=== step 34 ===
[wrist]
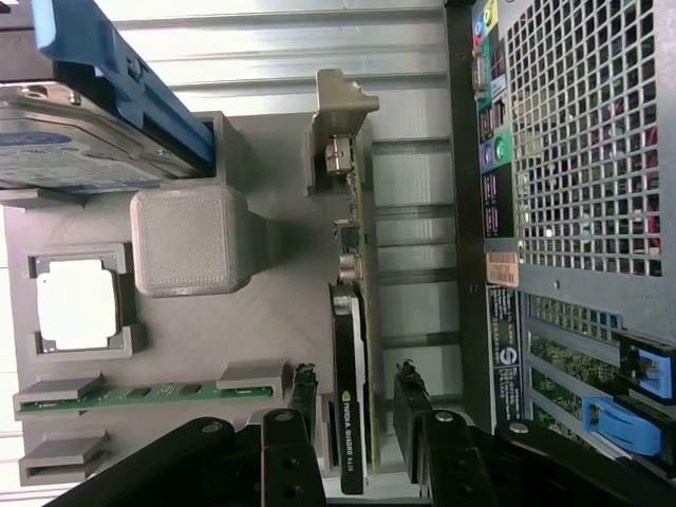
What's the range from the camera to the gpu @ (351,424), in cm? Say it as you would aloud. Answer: Eighteen centimetres
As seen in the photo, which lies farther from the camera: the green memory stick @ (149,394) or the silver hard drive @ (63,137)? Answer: The green memory stick
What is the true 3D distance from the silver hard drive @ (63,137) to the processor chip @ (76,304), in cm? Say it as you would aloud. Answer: Thirteen centimetres
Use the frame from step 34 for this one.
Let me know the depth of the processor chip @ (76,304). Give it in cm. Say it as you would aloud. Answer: Twenty-three centimetres
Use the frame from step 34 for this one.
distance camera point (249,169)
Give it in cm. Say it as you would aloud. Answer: Twenty-five centimetres
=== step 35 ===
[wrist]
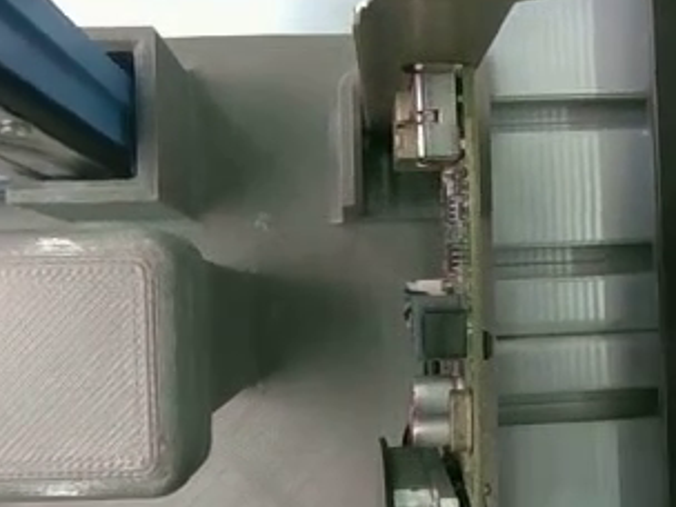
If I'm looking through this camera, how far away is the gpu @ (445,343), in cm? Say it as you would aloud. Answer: Fourteen centimetres
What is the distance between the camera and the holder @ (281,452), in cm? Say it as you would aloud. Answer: Twenty-three centimetres
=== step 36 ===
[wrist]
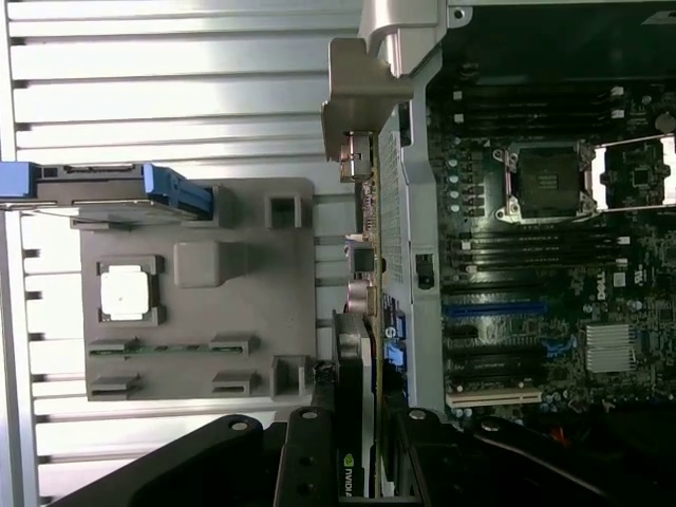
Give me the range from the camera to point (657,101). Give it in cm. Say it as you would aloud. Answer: Thirty-nine centimetres
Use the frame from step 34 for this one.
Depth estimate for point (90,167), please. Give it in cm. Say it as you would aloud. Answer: Seventeen centimetres
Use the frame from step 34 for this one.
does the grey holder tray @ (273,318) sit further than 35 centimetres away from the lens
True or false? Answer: False
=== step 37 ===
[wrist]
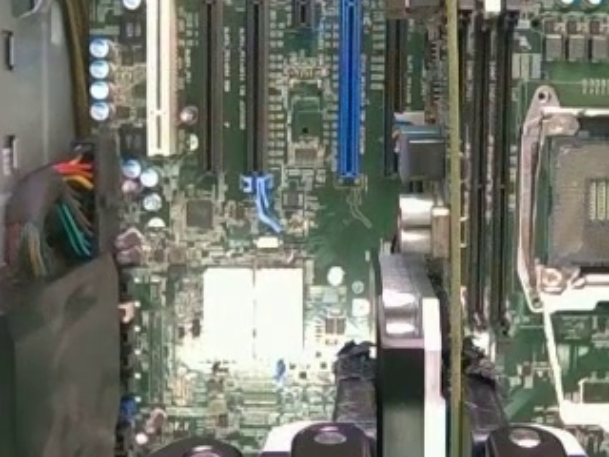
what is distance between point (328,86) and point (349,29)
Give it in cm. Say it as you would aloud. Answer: Three centimetres
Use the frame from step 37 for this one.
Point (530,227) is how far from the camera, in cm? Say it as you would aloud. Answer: Thirty-three centimetres
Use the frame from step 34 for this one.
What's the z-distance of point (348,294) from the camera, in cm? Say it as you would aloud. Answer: Eighteen centimetres
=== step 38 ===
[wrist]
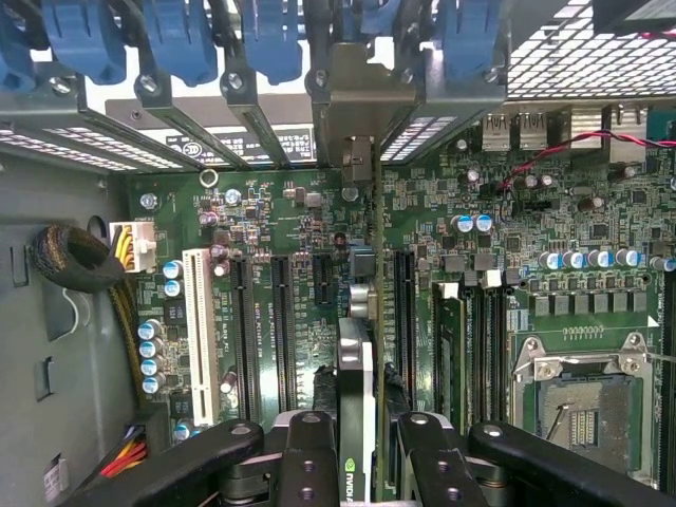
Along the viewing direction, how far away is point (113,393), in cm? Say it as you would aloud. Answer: Twenty centimetres
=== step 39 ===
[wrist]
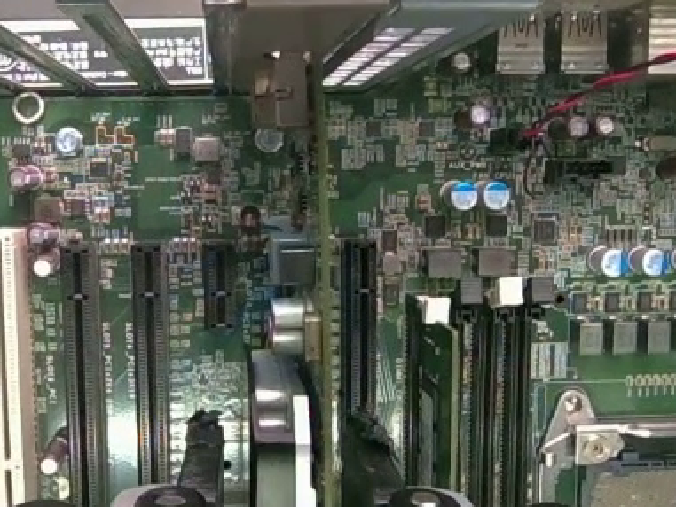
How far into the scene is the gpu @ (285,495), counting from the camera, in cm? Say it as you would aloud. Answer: Thirteen centimetres
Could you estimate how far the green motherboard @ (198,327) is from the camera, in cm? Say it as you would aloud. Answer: Twenty-one centimetres
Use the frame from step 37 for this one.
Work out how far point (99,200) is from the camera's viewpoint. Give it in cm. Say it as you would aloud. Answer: Thirty-two centimetres
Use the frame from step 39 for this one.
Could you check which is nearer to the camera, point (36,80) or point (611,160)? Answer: Point (36,80)
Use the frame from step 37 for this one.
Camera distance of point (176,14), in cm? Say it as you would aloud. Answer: Thirty-three centimetres
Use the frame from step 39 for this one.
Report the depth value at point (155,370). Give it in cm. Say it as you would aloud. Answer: Twenty-one centimetres
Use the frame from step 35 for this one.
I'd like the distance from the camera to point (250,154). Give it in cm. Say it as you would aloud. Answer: Twenty-four centimetres
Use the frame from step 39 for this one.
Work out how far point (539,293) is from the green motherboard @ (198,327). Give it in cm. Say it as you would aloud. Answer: Ten centimetres
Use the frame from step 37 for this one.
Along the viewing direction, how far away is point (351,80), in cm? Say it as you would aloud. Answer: Thirty-three centimetres
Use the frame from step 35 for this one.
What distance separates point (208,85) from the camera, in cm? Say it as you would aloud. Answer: Twenty-four centimetres
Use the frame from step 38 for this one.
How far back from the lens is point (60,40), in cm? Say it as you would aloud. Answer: Eight centimetres
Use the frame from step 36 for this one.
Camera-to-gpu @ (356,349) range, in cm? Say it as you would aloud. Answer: Fourteen centimetres
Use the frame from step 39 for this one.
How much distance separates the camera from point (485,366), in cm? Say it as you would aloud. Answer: Twenty-two centimetres
